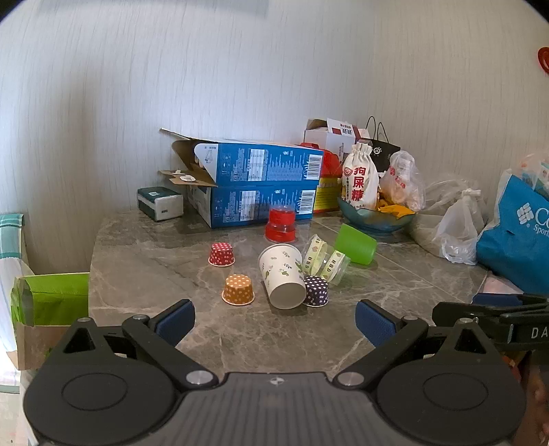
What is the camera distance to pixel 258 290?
1.327ft

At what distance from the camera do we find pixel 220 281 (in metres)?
0.416

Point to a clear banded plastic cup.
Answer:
[326,259]

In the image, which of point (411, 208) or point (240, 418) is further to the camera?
point (411, 208)

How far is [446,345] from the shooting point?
66 mm

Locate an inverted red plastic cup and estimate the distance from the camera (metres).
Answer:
[280, 225], 0.566 metres

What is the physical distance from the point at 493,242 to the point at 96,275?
0.917 m

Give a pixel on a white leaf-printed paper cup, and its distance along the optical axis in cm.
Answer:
(282,276), 34.9 cm

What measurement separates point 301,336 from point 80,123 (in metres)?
0.772

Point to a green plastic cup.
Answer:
[355,244]

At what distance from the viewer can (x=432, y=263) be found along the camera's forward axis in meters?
0.551

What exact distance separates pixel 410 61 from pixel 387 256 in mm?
961

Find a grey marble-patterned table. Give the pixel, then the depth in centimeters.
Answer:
[144, 261], 44.3 centimeters

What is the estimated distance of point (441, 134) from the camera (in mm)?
817

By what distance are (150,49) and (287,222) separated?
65.9cm

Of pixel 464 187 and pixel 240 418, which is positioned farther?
pixel 464 187

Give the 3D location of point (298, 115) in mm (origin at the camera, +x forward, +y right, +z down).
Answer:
(902, 94, -495)

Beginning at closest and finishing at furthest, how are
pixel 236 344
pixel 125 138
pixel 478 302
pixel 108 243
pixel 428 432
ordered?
pixel 428 432, pixel 478 302, pixel 236 344, pixel 108 243, pixel 125 138

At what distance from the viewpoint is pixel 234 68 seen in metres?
0.696

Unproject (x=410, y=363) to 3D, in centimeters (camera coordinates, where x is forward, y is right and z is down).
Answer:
(6.1, 4.0, 3.5)

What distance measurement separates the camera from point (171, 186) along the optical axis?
2.416 ft

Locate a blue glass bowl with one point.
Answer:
(376, 218)

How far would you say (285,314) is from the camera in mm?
354
